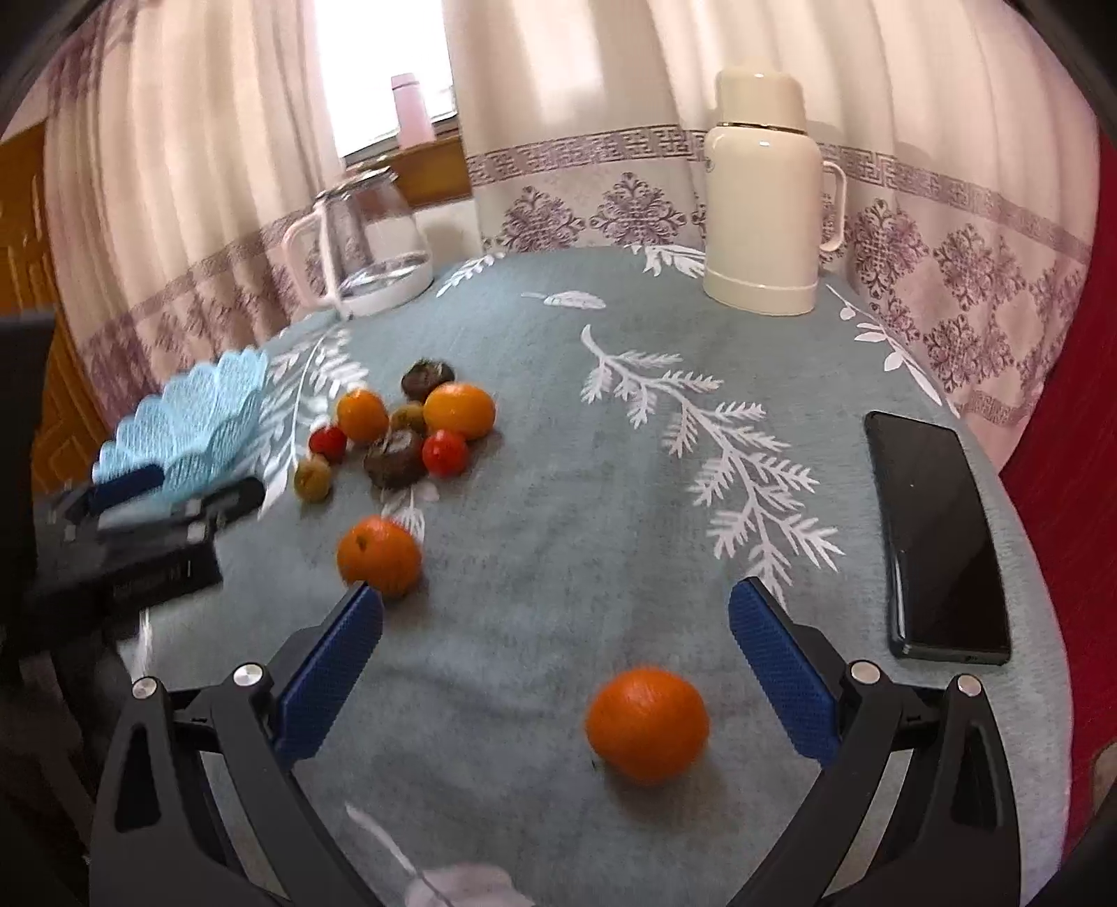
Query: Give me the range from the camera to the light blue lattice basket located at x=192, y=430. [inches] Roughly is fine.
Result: 13 in
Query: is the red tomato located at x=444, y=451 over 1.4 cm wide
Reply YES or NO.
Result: YES
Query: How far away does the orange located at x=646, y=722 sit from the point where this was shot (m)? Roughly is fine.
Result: 0.10 m
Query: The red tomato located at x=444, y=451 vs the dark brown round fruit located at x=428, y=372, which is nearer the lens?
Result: The red tomato
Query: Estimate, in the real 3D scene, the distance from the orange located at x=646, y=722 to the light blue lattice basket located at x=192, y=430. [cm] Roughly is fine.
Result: 48 cm
